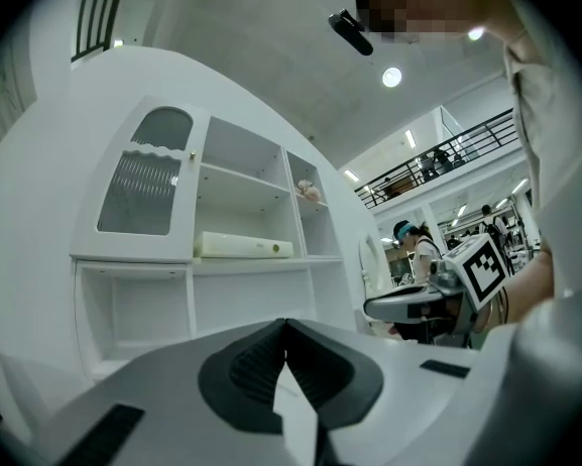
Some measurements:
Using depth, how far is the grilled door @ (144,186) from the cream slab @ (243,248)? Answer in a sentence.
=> My estimate is 318 mm.
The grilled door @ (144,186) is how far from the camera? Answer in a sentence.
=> The camera is 288 mm from the grilled door @ (144,186).
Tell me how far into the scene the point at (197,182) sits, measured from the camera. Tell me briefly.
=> Close to 390 mm.
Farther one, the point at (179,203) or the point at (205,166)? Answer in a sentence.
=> The point at (205,166) is the more distant one.
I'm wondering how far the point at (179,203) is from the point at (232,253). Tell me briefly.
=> Straight line: 197 mm.
